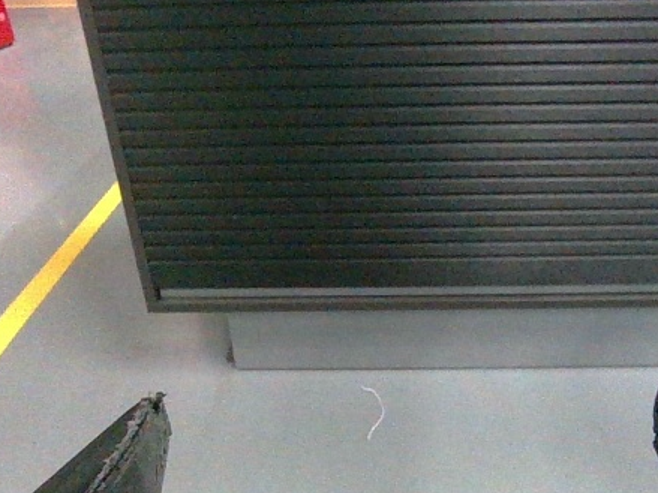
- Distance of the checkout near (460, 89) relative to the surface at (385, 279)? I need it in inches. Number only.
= 10.3
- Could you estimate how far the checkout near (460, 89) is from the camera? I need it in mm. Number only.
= 676
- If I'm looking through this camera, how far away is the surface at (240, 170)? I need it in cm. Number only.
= 73.8
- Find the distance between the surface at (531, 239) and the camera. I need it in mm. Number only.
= 757
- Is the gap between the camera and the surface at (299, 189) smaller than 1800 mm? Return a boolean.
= true
